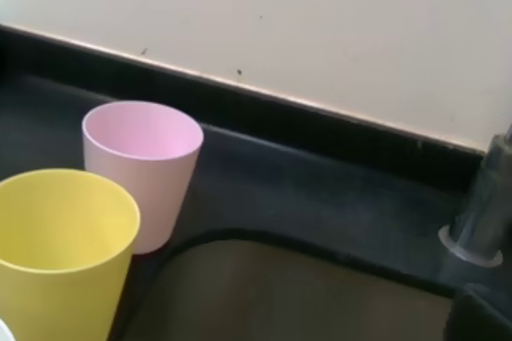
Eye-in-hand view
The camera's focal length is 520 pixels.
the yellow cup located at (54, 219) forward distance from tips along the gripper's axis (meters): 0.15
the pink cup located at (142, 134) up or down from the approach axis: down
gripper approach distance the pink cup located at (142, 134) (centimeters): 24
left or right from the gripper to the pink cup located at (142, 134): left
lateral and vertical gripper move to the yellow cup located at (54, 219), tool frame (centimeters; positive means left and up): [8, -11]
